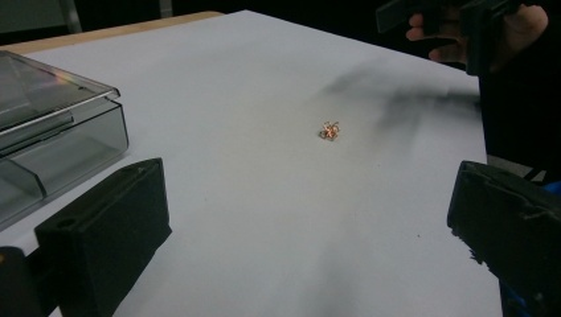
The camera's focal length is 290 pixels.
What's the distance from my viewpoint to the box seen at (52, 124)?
15.8 cm

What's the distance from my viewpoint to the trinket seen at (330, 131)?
27.9 cm

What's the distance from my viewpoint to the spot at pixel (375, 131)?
30.2 cm

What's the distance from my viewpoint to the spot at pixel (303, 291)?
15.5 cm

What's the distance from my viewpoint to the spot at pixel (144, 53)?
38.5 cm

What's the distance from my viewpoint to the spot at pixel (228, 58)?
40.9 cm

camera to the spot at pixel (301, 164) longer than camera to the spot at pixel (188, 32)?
no

